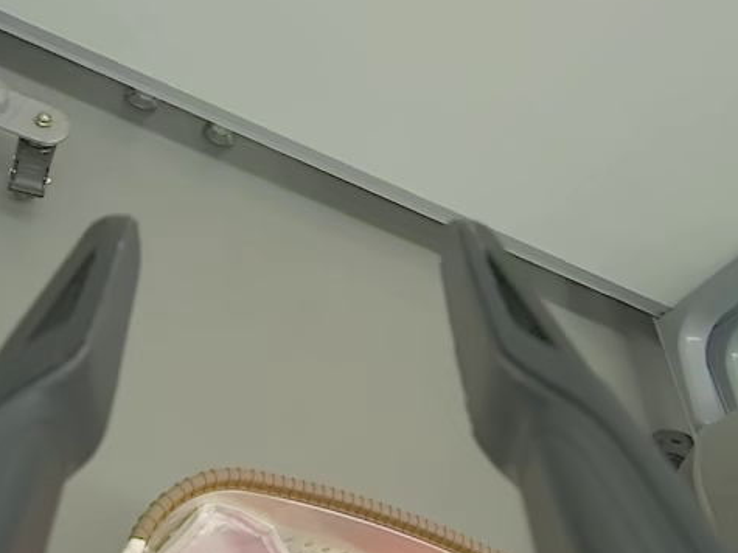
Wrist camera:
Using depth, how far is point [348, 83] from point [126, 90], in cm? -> 26.2 cm
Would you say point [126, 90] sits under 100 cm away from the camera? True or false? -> true
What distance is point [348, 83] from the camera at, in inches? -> 28.3 in
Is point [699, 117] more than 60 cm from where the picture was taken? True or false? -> true
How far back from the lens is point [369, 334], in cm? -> 78.2 cm
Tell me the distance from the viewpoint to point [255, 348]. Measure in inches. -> 27.5 in
